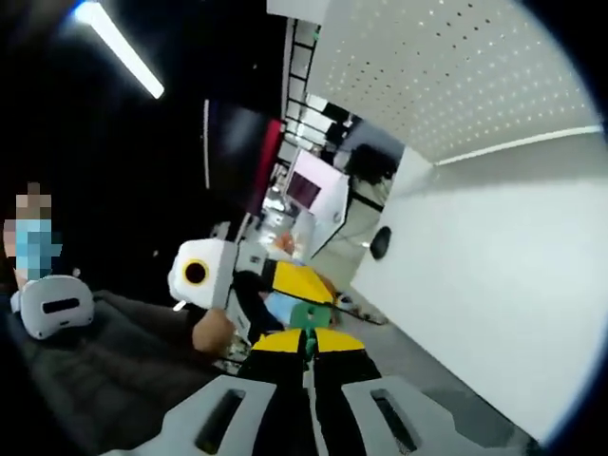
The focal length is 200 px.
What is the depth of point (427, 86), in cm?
21.3
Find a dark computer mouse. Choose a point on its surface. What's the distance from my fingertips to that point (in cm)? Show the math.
Where the fingertips would meet: pixel (324, 317), depth ≈ 12.8 cm
Dark computer mouse: pixel (378, 247), depth ≈ 53.5 cm
Forward = object depth − fingertip depth = 53.5 − 12.8 = 40.7 cm
Right of the fingertips ≈ 18.6 cm
Down from the fingertips ≈ -2.2 cm
Straight-line distance = √(forward² + right² + down²) = √(40.7² + 18.6² + (-2.2)²) = 44.8 cm
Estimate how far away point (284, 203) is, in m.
5.136
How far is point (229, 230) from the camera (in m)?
5.403
